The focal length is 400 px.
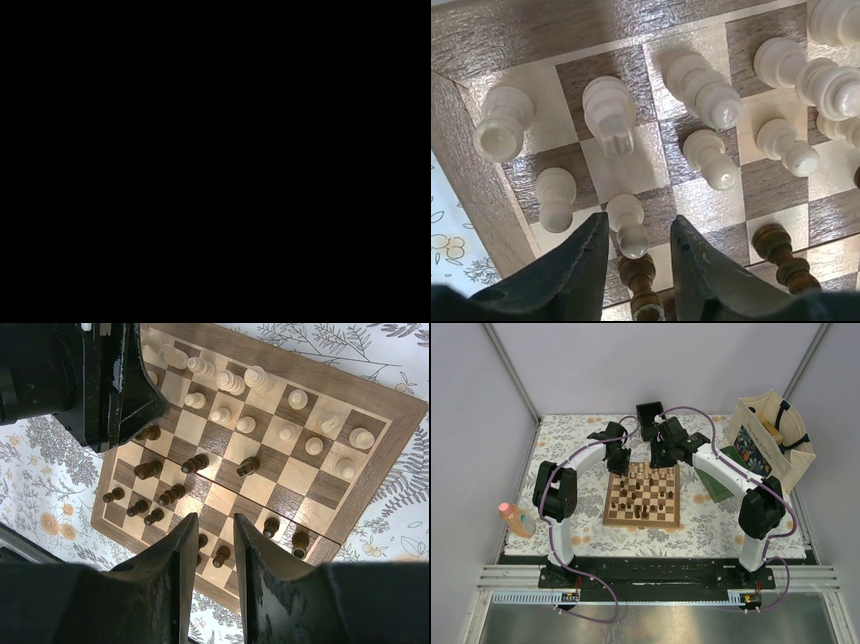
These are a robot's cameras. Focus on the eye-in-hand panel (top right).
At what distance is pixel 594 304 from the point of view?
0.104m

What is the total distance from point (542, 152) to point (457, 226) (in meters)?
0.071

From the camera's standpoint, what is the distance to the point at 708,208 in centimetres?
17.7

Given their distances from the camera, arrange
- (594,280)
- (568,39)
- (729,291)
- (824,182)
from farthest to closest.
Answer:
(824,182), (568,39), (594,280), (729,291)

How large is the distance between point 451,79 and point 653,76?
69 mm

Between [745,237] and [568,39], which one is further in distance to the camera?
[745,237]

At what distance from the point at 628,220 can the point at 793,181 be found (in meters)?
0.078

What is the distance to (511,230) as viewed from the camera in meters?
0.163

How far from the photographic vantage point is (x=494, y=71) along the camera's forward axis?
134mm

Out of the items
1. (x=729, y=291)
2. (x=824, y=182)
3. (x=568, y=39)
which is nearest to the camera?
(x=729, y=291)

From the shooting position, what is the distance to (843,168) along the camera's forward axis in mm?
181

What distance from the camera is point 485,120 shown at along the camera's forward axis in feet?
0.369

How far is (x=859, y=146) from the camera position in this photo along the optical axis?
0.146m

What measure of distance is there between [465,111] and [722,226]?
0.118 metres

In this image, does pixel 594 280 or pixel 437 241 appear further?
pixel 437 241

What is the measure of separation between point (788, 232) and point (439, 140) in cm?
15.7

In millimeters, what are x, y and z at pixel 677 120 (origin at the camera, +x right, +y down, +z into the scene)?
(13, -16, 155)

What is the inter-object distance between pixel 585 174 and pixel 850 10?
0.109m

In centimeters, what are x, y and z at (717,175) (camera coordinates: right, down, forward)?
(2.5, 0.5, 13.9)

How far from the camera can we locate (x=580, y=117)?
5.80 inches

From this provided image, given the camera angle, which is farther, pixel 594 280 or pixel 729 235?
pixel 729 235

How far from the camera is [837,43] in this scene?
0.140 meters

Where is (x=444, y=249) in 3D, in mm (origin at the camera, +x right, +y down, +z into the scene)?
(-98, 43, 192)
